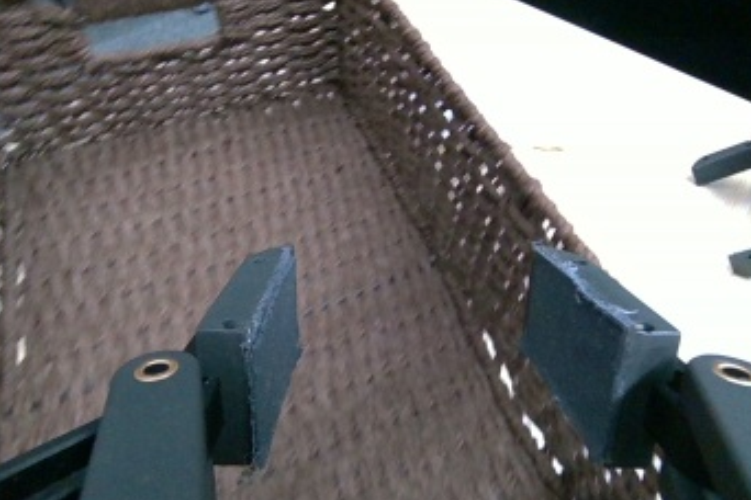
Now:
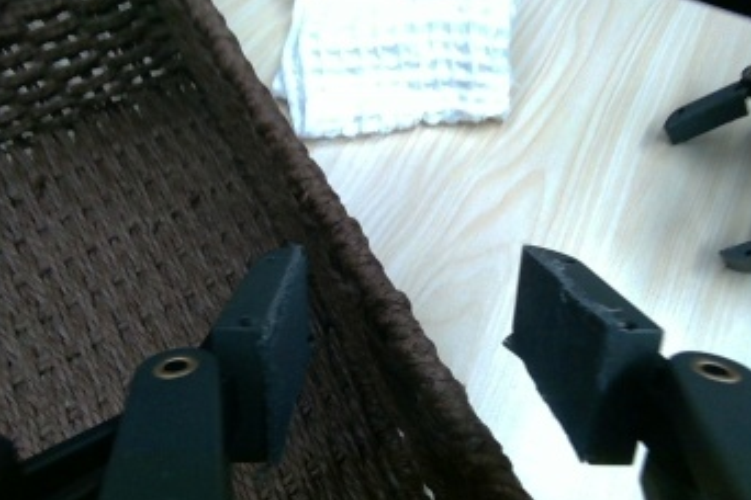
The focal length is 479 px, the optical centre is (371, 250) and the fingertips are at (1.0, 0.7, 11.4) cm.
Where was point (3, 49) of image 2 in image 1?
[235, 45]
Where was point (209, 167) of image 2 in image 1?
[349, 149]
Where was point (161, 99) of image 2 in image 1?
[313, 100]
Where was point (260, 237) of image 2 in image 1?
[383, 201]
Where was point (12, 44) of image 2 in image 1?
[241, 43]
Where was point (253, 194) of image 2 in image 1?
[381, 171]
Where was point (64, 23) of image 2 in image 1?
[276, 34]
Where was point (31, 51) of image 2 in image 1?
[250, 50]
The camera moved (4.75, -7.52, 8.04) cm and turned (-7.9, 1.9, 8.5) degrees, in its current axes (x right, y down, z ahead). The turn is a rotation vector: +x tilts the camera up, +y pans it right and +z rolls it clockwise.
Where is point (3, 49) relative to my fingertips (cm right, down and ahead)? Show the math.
Same point in image 1: (235, 45)
Lens distortion: small
Corrected for the turn = (235, 45) rotated by (7.9, -1.9, -8.5) degrees = (171, -15)
Parallax in x = 171 - 3 = 168 px
Pixels from centre = 171 - 371 = -200 px
Depth = (focal length * move right - pixels from centre * move ahead) / parallax = (479 * 4.75 - (-200) * 8.04) / 168 = (2275.25 - (-1608)) / 168 = 3883.25 / 168 = 23.1 cm
Right of the camera ≈ -18.0 cm
Down from the camera ≈ -9.9 cm
From the fingertips = (right, down, depth) - fingertips = (-18.0, -9.9, 23.1) - (1.0, 0.7, 11.4) = (-19.0, -10.6, 11.7) cm
If I closed now, would that point be between the fingertips? no
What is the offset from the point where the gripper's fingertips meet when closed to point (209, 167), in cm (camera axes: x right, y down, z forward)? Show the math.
Same point in image 1: (349, 149)
Lens distortion: small
Corrected for the turn = (349, 149) rotated by (7.9, -1.9, -8.5) degrees = (312, 83)
Parallax in x = 312 - 209 = 103 px
Pixels from centre = 312 - 371 = -59 px
Depth = (focal length * move right - pixels from centre * move ahead) / parallax = (479 * 4.75 - (-59) * 8.04) / 103 = (2275.25 - (-474.36)) / 103 = 2749.61 / 103 = 26.7 cm
Right of the camera = (x - centre x) * depth / focal length = (209 - 371) * 26.7 / 479 = -9.0 cm
Down from the camera = (y - centre y) * depth / focal length = (167 - 250) * 26.7 / 479 = -4.6 cm
From the fingertips = (right, down, depth) - fingertips = (-9.0, -4.6, 26.7) - (1.0, 0.7, 11.4) = (-10.0, -5.3, 15.3) cm
If I closed now, would that point be between the fingertips? no
